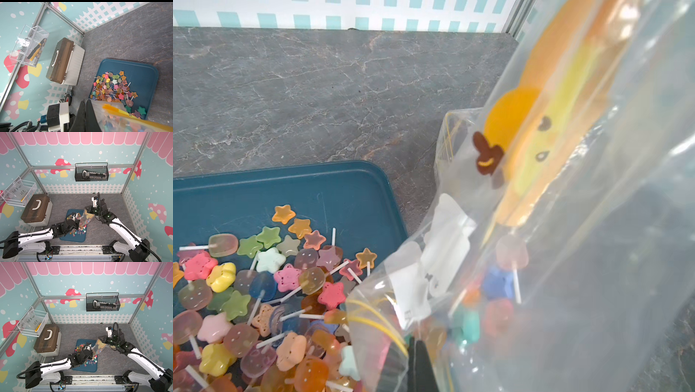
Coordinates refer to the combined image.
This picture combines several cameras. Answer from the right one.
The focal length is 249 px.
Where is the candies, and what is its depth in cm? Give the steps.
Location: (238, 327)
Opposite edges: (230, 329), (251, 348)
Span in pixels = √((251 - 230)² + (348 - 329)²) = 28 px
True span ≈ 2.2 cm
Depth = focal length × true span / span in pixels = 249 × 2.2 / 28 = 19.6 cm
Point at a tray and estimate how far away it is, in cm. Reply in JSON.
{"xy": [199, 208], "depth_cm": 24.9}
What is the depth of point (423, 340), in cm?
9.4
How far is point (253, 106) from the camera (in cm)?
33.5
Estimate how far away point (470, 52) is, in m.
0.55
